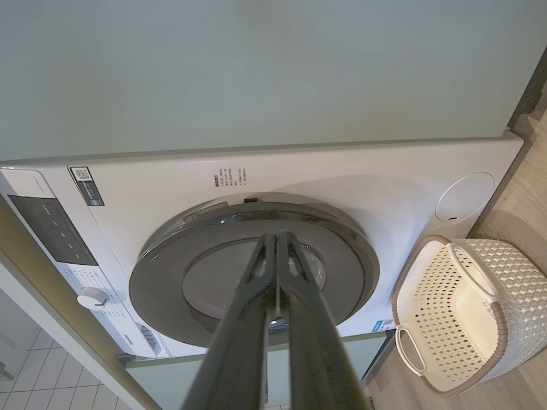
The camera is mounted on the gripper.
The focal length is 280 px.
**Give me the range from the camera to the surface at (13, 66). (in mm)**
Approximately 268mm.

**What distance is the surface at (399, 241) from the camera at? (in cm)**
Around 53.1cm.

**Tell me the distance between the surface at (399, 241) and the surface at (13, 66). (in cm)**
Looks like 60.7cm.

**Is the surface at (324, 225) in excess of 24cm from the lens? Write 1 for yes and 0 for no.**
1

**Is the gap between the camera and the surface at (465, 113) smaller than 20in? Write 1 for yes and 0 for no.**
1

